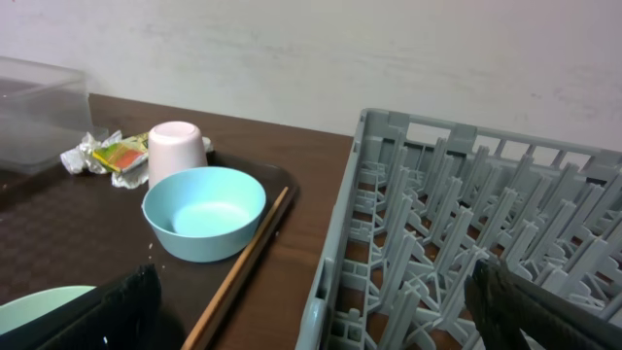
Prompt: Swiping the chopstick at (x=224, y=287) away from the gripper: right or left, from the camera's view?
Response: Left.

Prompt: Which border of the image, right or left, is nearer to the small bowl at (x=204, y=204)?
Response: Left.

